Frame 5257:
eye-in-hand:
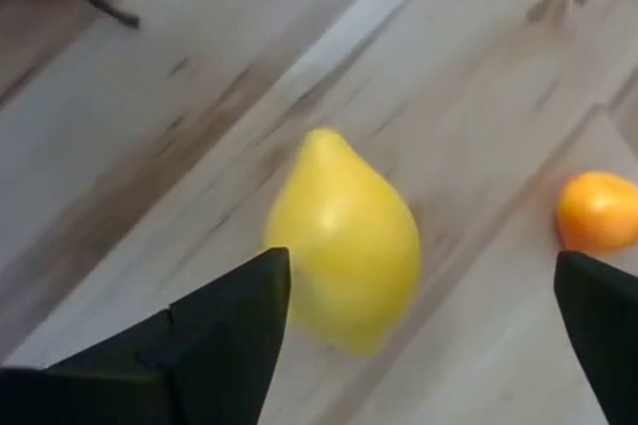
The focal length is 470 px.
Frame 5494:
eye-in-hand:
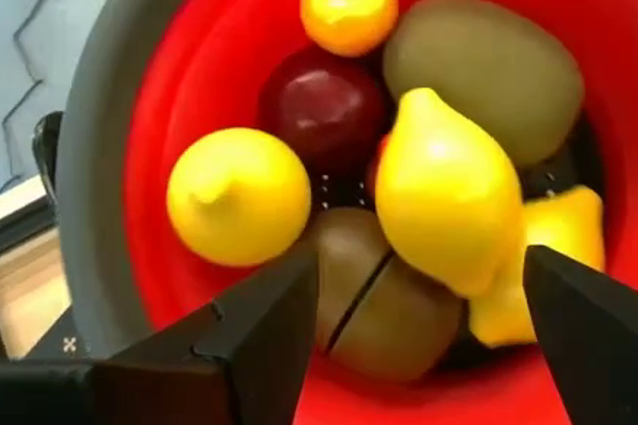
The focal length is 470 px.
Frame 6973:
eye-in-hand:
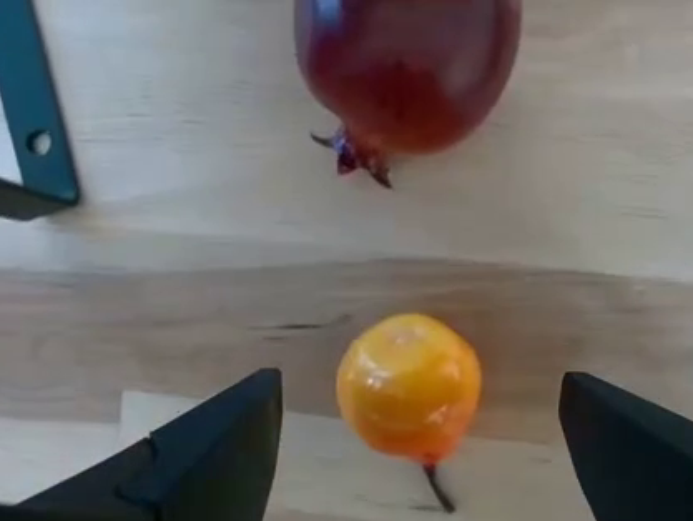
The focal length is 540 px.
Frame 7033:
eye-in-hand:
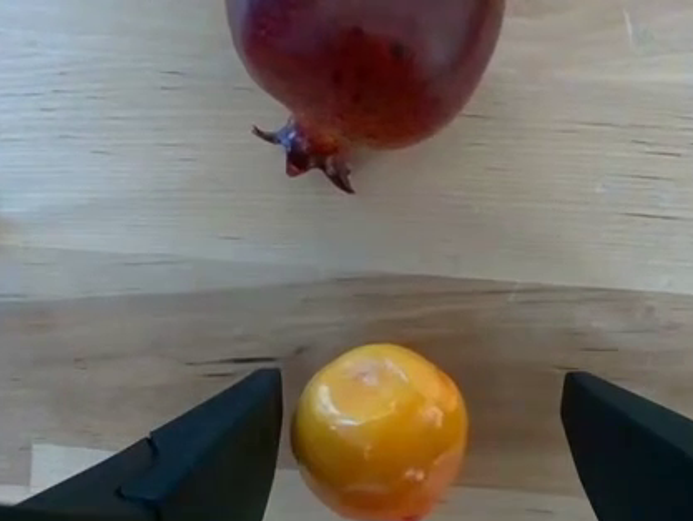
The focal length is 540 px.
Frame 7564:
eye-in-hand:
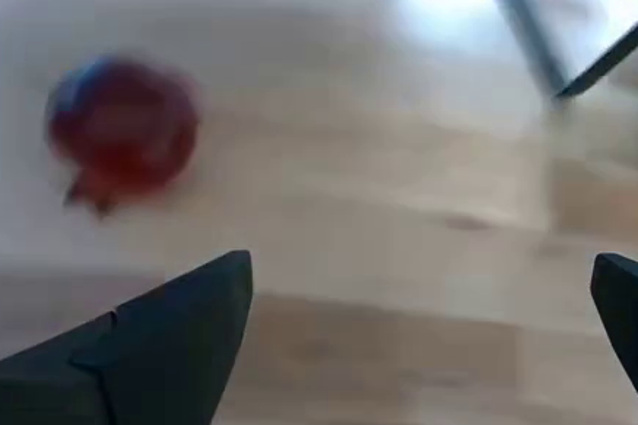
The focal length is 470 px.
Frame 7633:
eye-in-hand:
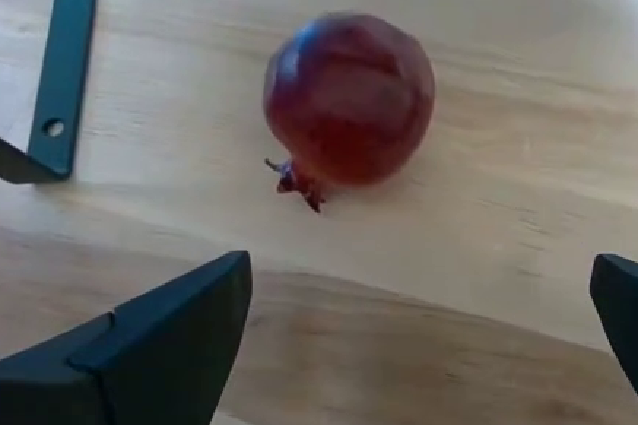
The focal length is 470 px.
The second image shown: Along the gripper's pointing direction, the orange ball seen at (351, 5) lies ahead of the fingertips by 6.2 cm.
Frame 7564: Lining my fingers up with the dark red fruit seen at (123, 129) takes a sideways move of 9.1 cm to the left.
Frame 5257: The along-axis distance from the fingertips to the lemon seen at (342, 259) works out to 1.0 cm.
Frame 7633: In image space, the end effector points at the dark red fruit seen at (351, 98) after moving up.
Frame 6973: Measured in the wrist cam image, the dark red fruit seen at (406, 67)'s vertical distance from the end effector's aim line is 6.3 cm up.
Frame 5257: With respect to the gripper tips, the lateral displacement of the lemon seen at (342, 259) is 1.9 cm to the left.
